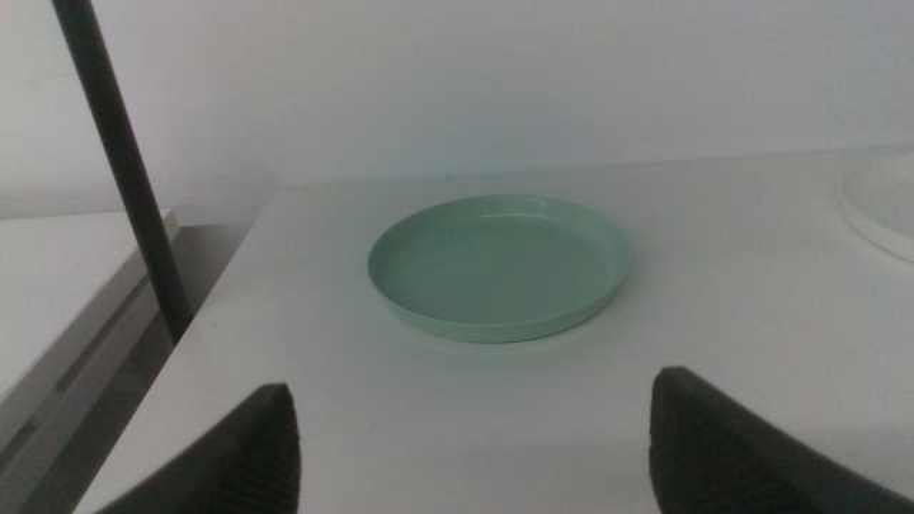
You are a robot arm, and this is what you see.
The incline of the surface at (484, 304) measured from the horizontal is 0°.
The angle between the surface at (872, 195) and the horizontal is 1°.
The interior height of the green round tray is 1.7 cm.
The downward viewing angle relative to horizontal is 29°.
